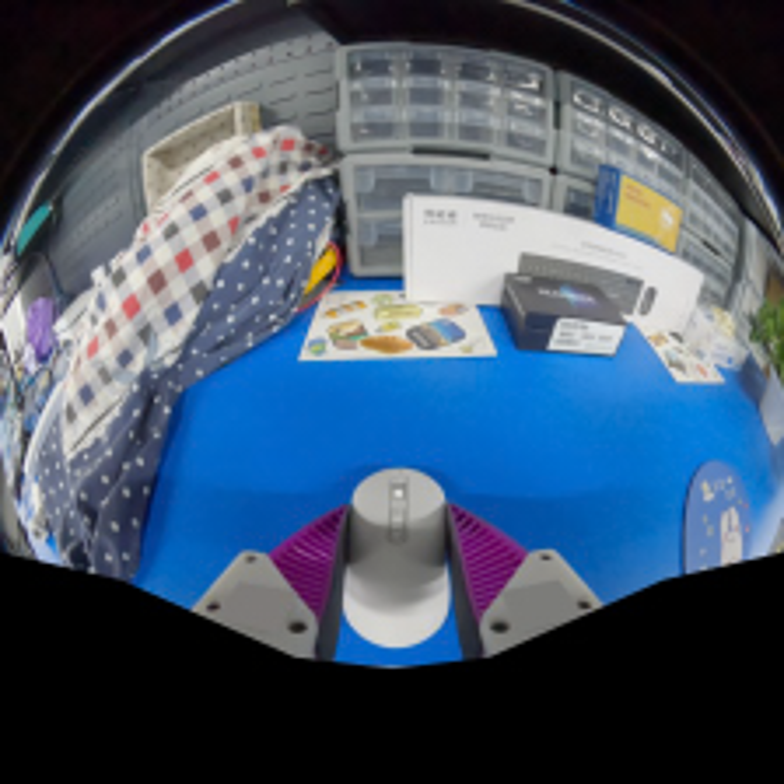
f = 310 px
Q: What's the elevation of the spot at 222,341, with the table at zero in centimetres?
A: around 3.1cm
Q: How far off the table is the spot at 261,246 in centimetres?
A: around 10.8cm
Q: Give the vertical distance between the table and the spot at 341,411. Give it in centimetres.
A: around 0.0cm
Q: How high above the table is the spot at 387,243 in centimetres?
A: around 6.3cm
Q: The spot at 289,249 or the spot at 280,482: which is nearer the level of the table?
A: the spot at 280,482
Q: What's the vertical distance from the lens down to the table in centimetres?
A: around 20.1cm
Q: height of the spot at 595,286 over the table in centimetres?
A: around 5.5cm
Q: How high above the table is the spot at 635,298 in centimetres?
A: around 4.9cm
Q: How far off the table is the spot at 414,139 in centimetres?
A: around 21.5cm
